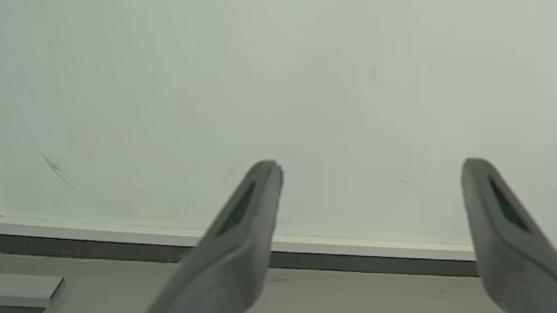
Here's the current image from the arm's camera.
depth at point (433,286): 78.3 centimetres
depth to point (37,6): 63.4 centimetres
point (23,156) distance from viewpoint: 75.4 centimetres
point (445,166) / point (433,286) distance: 24.1 centimetres
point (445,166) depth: 69.1 centimetres
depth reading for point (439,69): 61.2 centimetres
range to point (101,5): 62.3 centimetres
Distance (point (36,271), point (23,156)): 19.4 centimetres
